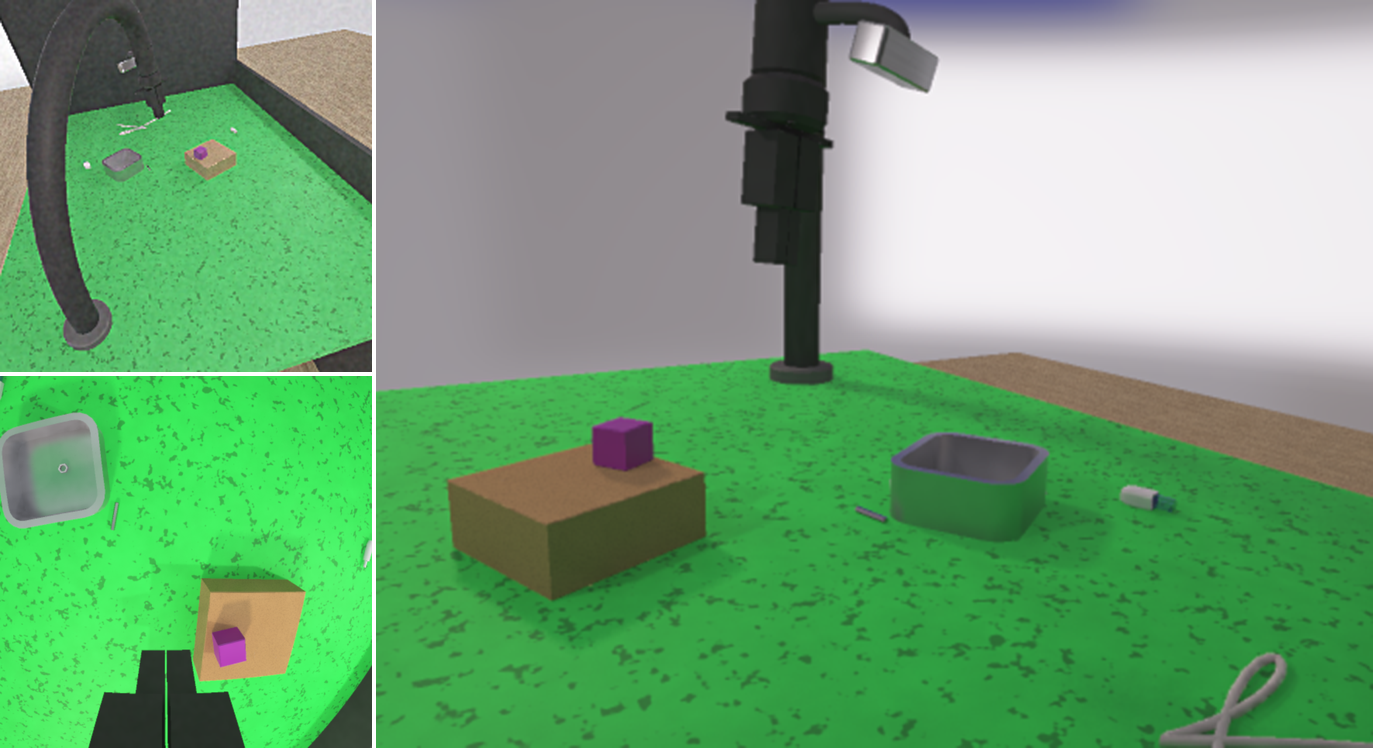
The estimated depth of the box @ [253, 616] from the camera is 0.297 meters.
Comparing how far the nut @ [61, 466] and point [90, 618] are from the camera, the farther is point [90, 618].
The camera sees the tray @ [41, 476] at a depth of 0.267 meters.
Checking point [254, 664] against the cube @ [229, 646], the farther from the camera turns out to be point [254, 664].
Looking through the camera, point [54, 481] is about 0.271 meters away.
